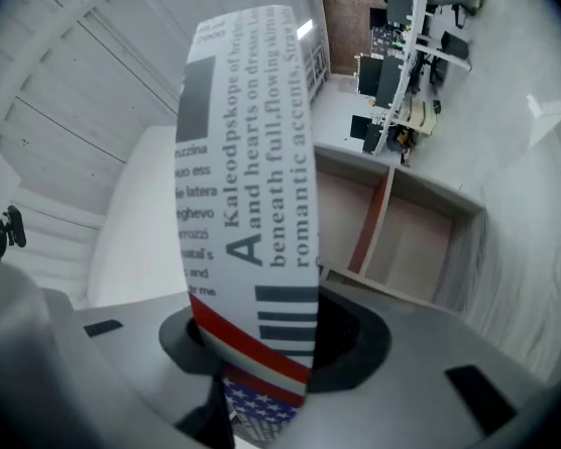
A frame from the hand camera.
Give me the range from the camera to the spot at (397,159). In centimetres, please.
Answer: roughly 230 cm
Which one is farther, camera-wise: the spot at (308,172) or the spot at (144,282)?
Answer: the spot at (144,282)
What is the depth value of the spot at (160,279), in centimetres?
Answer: roughly 58 cm
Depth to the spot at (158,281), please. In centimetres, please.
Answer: roughly 58 cm
